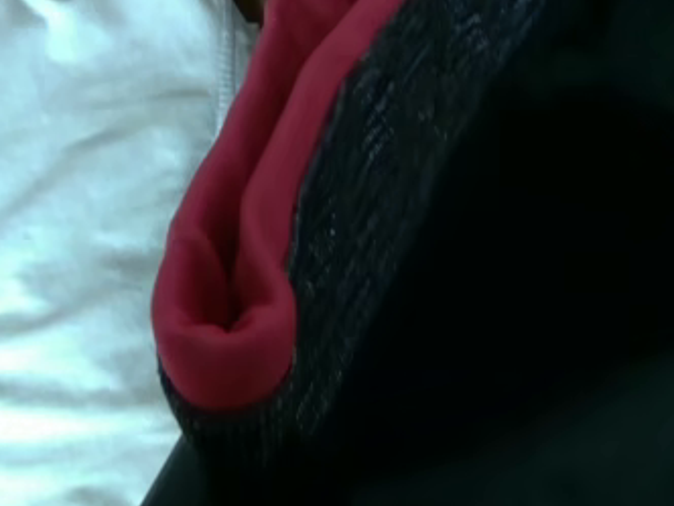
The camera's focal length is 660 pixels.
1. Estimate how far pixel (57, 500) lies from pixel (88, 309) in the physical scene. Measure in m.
0.073 m
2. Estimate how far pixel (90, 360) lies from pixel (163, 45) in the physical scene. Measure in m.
0.117 m
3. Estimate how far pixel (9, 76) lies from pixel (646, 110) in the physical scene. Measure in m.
0.232 m
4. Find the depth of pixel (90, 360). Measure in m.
0.232 m
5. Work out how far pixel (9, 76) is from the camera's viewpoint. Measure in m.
0.212 m
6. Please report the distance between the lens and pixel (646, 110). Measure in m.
0.259 m
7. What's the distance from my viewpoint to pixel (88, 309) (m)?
0.229 m
